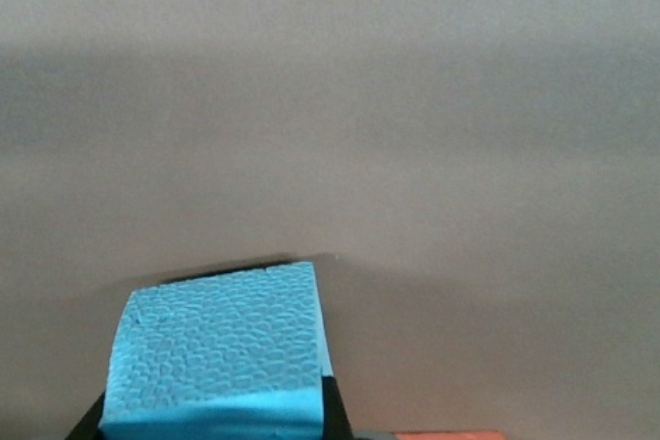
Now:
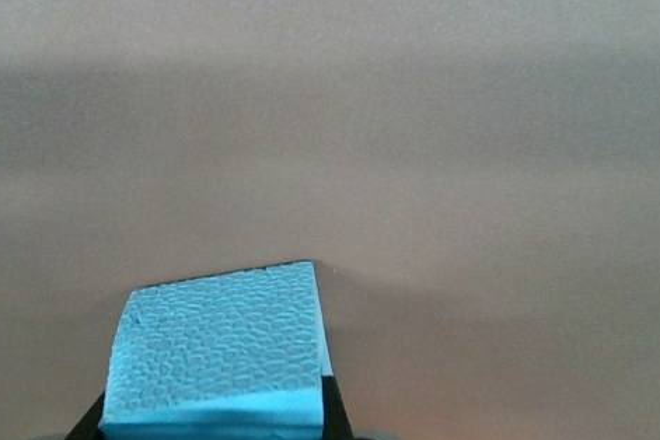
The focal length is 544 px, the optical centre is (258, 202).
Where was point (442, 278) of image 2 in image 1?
[438, 265]
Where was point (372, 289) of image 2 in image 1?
[371, 275]
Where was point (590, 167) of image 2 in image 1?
[580, 161]
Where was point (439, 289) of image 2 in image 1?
[435, 275]
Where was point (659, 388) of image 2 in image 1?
[640, 370]
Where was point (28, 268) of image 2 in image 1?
[42, 253]
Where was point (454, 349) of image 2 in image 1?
[449, 332]
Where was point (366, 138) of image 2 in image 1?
[369, 131]
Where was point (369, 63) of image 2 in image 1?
[373, 60]
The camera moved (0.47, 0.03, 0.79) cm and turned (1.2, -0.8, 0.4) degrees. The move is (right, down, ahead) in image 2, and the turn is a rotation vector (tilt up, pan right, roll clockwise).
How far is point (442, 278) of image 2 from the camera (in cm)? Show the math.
Same point in image 1: (438, 265)
Lens distortion: small
Without the rotation = (438, 265) rotated by (-1.2, 0.8, -0.4) degrees = (447, 276)
Parallax in x = 447 − 442 = 5 px, too small to triangulate
Depth by eye ≈ 17.3 cm
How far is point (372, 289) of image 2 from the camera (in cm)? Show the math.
Same point in image 1: (371, 275)
Lens distortion: small
Without the rotation = (371, 275) rotated by (-1.2, 0.8, -0.4) degrees = (380, 286)
Parallax in x = 380 − 372 = 8 px, too small to triangulate
Depth by eye ≈ 17.6 cm
